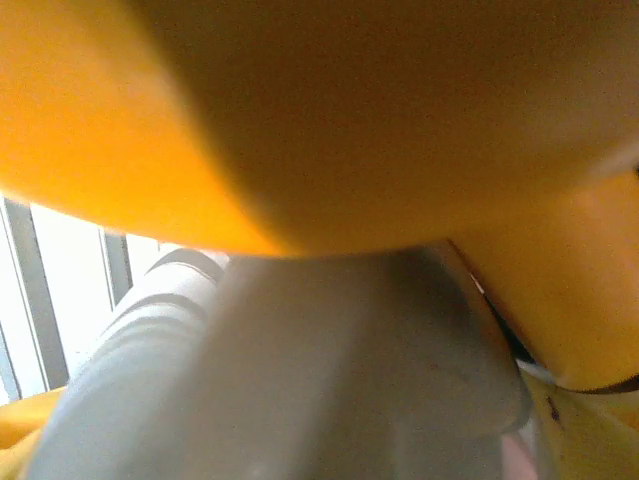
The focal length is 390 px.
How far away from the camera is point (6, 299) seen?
128mm

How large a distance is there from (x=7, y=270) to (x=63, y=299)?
0.019m

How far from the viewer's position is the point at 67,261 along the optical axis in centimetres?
12.2

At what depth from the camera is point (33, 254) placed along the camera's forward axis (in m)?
0.122

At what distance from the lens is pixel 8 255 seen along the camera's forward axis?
0.400 feet

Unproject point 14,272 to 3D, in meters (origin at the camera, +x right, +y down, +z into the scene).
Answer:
(-0.099, 0.011, 0.124)

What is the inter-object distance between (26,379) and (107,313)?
45mm

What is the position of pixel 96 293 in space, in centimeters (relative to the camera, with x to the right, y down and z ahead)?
(-7.3, 1.7, 12.5)

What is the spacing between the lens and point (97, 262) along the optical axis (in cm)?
12.2

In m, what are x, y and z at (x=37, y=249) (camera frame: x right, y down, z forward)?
(-0.090, 0.003, 0.122)

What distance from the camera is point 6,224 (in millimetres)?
118

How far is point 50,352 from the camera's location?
0.440ft

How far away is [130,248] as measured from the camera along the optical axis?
0.121m

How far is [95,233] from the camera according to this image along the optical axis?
119 millimetres
